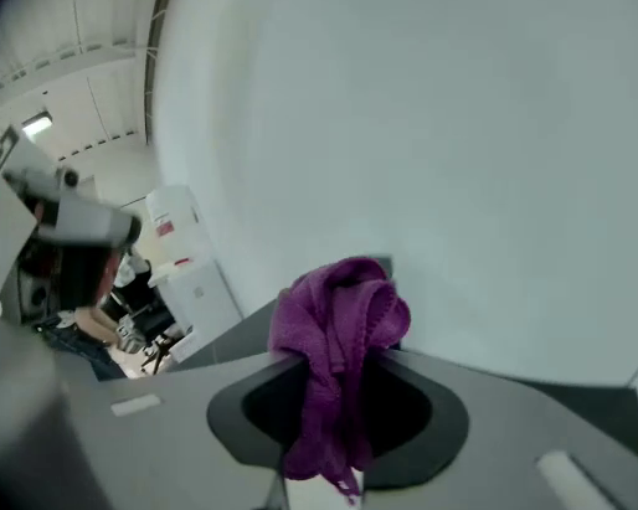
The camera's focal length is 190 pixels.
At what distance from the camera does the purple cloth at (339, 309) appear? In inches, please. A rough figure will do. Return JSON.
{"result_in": 4}
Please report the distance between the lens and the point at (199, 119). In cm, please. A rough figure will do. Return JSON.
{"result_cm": 56}
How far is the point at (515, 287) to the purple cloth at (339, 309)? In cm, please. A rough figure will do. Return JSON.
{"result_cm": 21}
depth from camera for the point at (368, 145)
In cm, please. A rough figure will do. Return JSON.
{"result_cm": 21}
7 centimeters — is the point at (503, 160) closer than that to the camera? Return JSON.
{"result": false}
